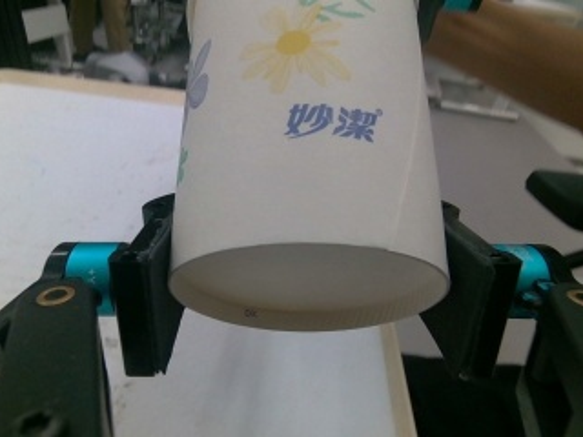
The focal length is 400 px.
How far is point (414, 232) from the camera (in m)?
0.07
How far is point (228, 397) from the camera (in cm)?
21.2
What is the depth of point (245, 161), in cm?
7.2
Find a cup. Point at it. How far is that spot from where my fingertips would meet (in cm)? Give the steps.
Where the fingertips would meet: pixel (294, 244), depth ≈ 11.4 cm
Cup: pixel (303, 164), depth ≈ 6.9 cm
Forward = object depth − fingertip depth = 6.9 − 11.4 = -4.5 cm
Right of the fingertips ≈ -0.2 cm
Down from the fingertips ≈ -1.7 cm
Straight-line distance = √(forward² + right² + down²) = √((-4.5)² + (-0.2)² + (-1.7)²) = 4.8 cm
